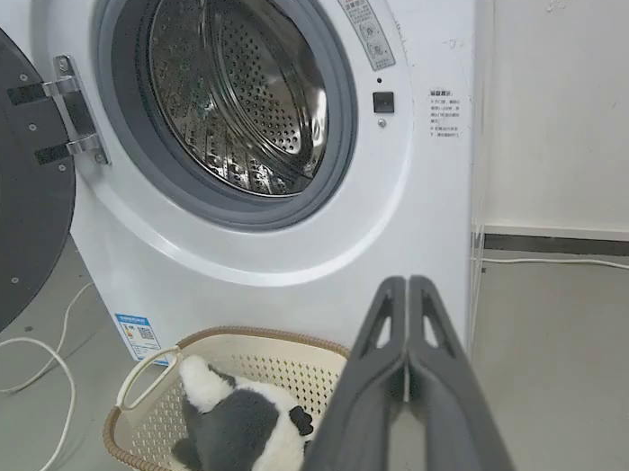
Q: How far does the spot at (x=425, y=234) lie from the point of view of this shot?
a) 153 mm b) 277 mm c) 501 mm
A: c)
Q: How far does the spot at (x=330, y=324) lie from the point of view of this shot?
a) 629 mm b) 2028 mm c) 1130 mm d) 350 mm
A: a)
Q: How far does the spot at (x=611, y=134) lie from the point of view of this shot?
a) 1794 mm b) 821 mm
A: b)
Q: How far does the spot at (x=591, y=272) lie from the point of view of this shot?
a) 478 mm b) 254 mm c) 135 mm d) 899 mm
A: d)
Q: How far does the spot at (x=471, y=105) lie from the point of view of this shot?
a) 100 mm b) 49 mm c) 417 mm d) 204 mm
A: c)
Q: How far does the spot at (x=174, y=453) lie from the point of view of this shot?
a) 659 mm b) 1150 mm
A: a)
